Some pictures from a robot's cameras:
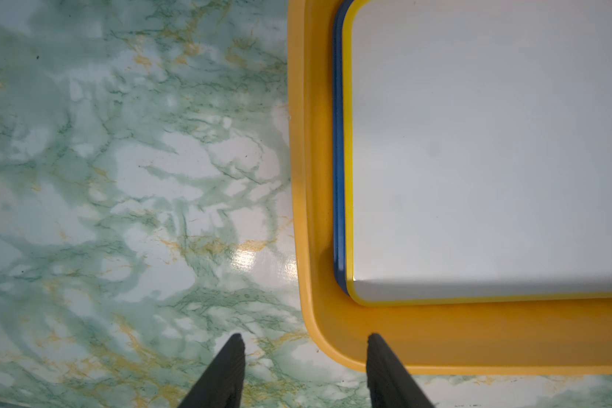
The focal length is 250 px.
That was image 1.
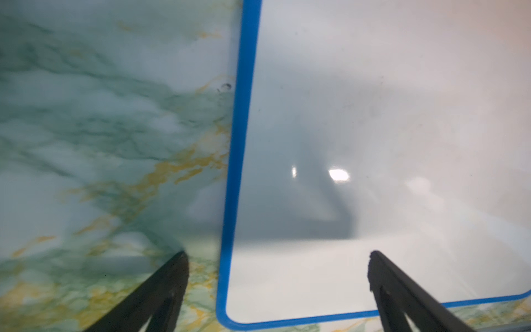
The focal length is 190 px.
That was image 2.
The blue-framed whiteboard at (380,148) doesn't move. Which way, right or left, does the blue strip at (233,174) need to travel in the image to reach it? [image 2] Right
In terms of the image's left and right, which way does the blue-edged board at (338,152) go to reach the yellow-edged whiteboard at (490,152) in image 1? Right
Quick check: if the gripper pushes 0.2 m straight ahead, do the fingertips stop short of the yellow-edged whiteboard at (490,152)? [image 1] Nope
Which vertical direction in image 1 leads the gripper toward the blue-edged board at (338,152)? Up
